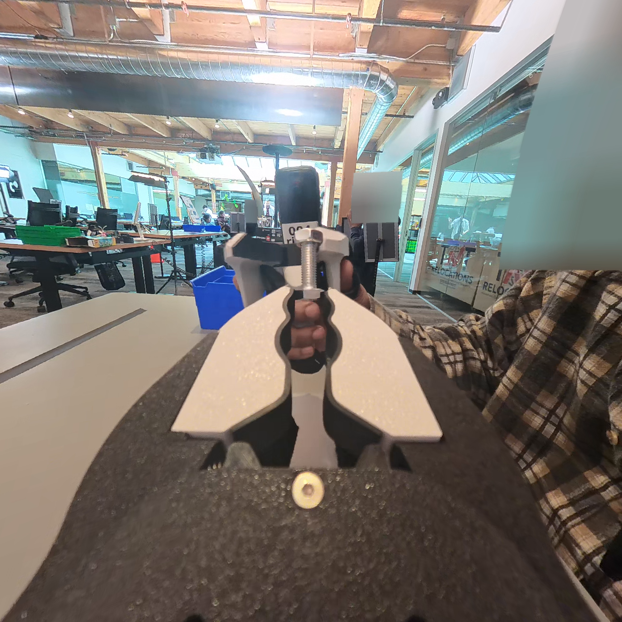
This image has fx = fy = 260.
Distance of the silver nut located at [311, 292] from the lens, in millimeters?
It's roughly 133 mm from the lens.
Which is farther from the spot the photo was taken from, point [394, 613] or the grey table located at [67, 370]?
It would be the grey table located at [67, 370].
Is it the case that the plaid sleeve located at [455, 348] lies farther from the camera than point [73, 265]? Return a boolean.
false
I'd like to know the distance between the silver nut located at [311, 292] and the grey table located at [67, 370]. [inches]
roughly 17 in
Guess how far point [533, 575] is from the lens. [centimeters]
Somewhere near 4 cm.
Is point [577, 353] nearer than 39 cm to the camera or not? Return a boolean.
true
